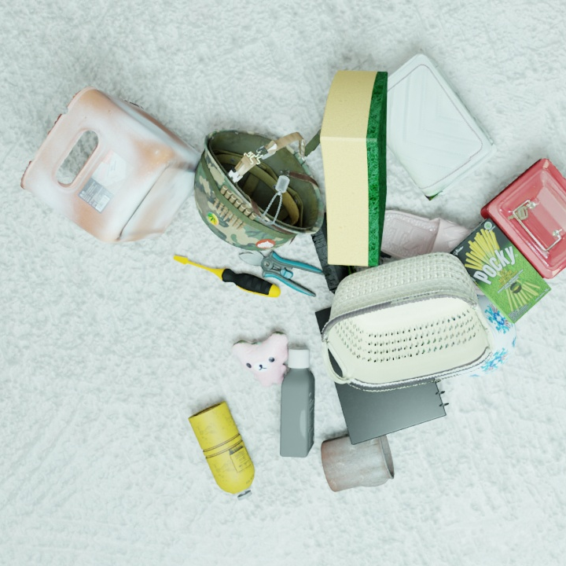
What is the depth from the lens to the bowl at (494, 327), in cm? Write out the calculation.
Edges: (483, 294), (444, 379)
Actual span parallel to the image plane ≈ 15.2 cm
Apparent span = √((483 - 444)² + (379 - 294)²) = 94 px
Focal length ≈ 720 px
Distance from the camera = focal length × actual span / apparent span = 720 × 15.2 / 94 = 116.4 cm
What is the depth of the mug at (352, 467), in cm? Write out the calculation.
Edges: (321, 463), (393, 463)
Actual span parallel to the image plane ≈ 12.1 cm
Apparent span = 393 - 321 = 72 px
Distance from the camera = focal length × actual span / apparent span = 720 × 12.1 / 72 = 121.0 cm
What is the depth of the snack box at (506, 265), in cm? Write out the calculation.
Edges: (468, 234), (532, 307)
Actual span parallel to the image plane ≈ 14.9 cm
Apparent span = √((532 - 468)² + (307 - 234)²) = 97 px
Distance from the camera = focal length × actual span / apparent span = 720 × 14.9 / 97 = 110.6 cm
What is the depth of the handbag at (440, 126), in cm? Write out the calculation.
Edges: (389, 75), (465, 176)
Actual span parallel to the image plane ≈ 20.2 cm
Apparent span = √((465 - 389)² + (176 - 75)²) = 126 px
Distance from the camera = focal length × actual span / apparent span = 720 × 20.2 / 126 = 115.4 cm
